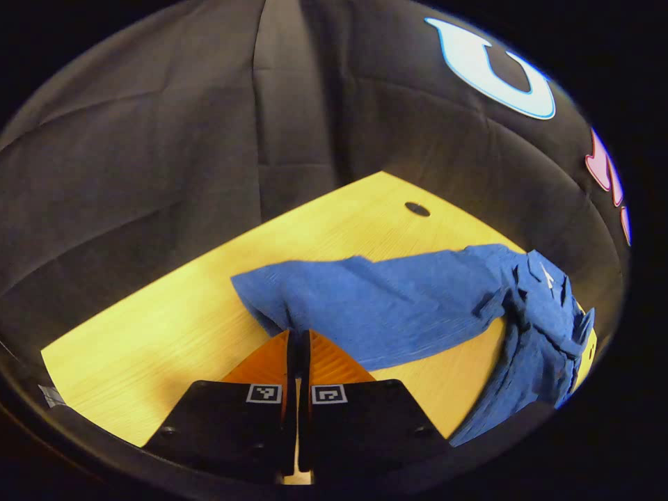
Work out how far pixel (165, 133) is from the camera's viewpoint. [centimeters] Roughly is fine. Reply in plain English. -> Pixel (165, 133) lies at roughly 31 cm from the camera.
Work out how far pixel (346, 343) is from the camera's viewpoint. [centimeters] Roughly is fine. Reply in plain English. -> Pixel (346, 343) lies at roughly 19 cm from the camera.
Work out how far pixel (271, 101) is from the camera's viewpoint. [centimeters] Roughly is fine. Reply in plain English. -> Pixel (271, 101) lies at roughly 43 cm from the camera.
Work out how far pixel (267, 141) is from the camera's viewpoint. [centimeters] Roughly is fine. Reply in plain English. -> Pixel (267, 141) lies at roughly 51 cm from the camera.
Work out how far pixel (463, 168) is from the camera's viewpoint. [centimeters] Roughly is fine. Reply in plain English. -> Pixel (463, 168) lies at roughly 43 cm from the camera.
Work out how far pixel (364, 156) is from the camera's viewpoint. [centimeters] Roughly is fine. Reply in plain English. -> Pixel (364, 156) lies at roughly 57 cm from the camera.
